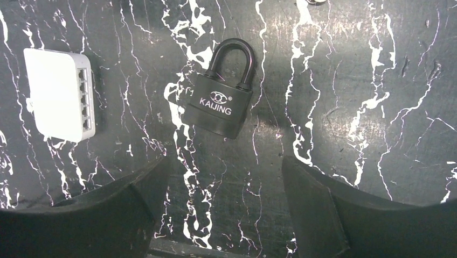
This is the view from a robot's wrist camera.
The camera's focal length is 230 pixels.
How far left or right of the fingertips is the black padlock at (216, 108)? -> left: 0.3cm
The black padlock: how far in front of the fingers, along the direction the hand points? -> approx. 7.4cm
